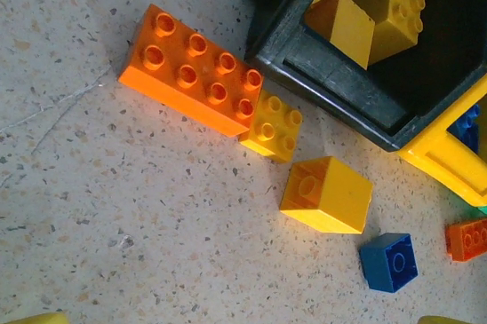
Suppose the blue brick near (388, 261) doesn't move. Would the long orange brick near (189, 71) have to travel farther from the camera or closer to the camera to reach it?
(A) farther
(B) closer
A
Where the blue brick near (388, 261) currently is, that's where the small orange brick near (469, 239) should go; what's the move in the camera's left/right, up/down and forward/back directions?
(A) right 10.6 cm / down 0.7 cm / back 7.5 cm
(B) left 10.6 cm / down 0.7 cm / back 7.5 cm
B
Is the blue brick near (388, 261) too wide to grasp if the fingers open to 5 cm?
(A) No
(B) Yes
A
